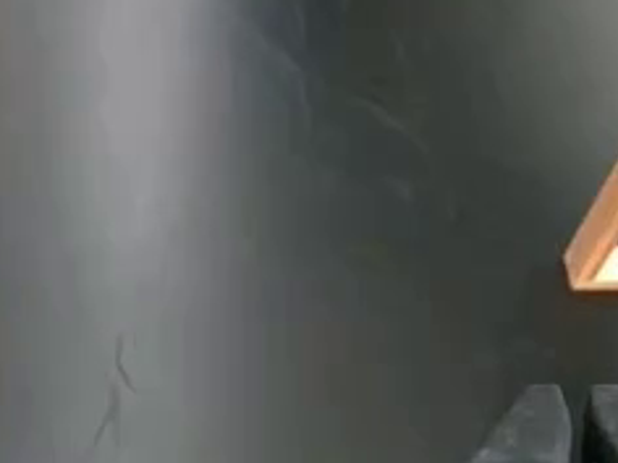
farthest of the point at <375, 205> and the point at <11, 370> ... The point at <375, 205>.
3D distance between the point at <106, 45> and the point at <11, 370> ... 17.4 centimeters.
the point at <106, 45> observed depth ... 45.6 centimeters.
